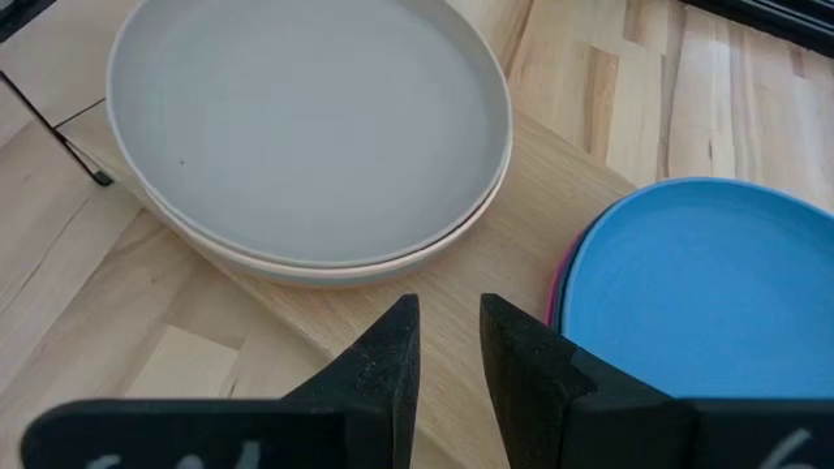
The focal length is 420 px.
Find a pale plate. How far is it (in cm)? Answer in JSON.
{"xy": [310, 116], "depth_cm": 22.2}
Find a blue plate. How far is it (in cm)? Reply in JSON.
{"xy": [699, 295], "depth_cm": 20.9}
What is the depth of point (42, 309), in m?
0.215
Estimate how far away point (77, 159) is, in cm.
24.6
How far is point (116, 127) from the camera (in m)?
0.169
